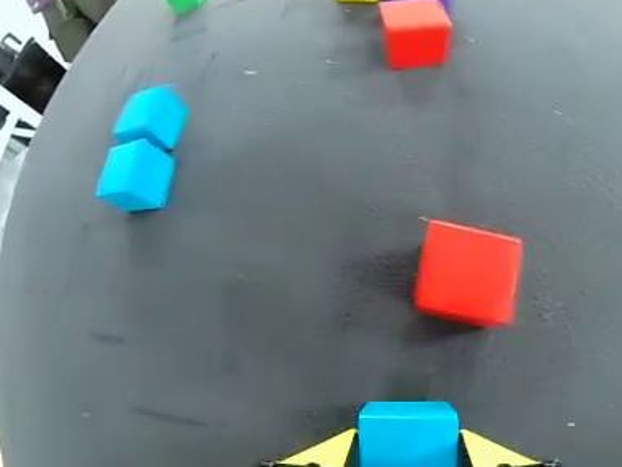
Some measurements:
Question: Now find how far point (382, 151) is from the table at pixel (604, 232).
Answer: Estimated: 111 mm.

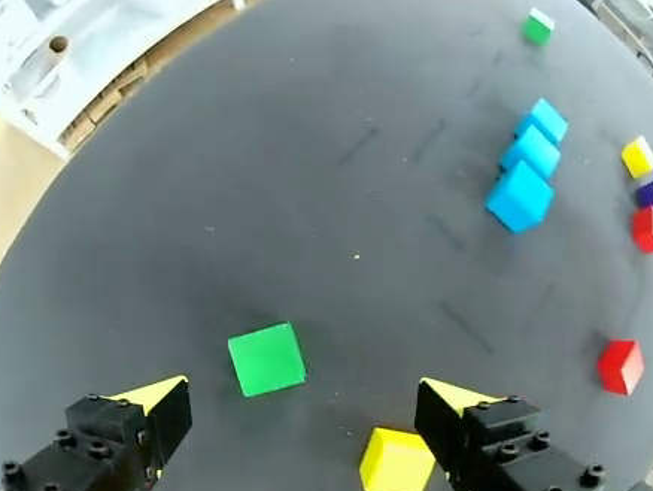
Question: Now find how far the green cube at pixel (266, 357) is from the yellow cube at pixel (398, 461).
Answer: Estimated: 87 mm.

